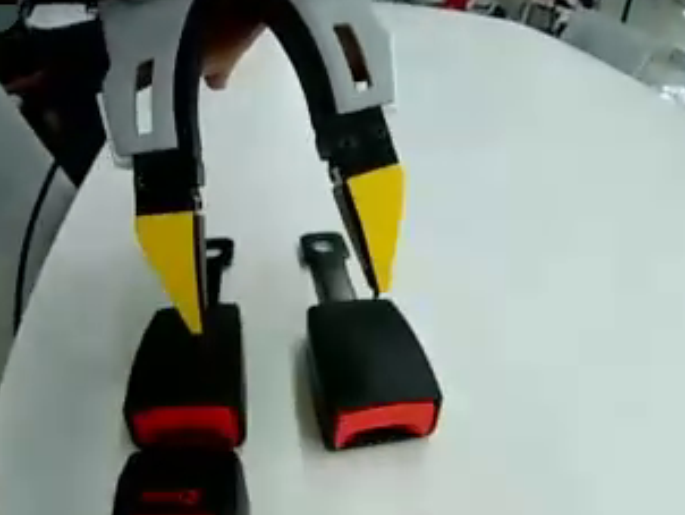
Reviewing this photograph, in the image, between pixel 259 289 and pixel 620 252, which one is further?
pixel 620 252

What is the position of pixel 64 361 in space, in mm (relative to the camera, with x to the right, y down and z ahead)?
(-156, 50, 234)

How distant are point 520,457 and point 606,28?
1.61 meters

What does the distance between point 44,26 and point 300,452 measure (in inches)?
46.56

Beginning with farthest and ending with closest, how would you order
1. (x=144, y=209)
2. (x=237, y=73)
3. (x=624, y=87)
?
(x=624, y=87), (x=237, y=73), (x=144, y=209)

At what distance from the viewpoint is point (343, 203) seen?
0.589 feet

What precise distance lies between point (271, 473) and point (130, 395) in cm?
7.0

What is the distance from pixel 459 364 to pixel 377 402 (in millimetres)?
79

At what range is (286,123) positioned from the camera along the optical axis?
1.653 ft

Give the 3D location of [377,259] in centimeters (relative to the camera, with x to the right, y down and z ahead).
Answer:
(1.3, 0.1, 18.3)

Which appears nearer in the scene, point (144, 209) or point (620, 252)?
point (144, 209)

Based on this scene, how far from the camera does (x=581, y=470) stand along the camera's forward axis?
201 mm

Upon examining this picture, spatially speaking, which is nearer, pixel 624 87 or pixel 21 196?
pixel 21 196

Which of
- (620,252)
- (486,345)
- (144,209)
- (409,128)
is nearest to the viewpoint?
(144,209)

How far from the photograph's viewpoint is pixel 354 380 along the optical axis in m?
0.20

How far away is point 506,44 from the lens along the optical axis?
1.08 meters

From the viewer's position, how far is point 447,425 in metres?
0.22

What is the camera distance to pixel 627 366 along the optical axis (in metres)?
0.26

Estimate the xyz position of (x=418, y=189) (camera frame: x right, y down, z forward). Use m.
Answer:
(0.063, -0.059, 0.402)

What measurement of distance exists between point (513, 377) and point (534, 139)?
0.39 metres

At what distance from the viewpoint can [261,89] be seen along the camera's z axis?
0.60m

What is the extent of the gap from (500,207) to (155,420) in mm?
319

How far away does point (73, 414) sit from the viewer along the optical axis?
0.21 metres
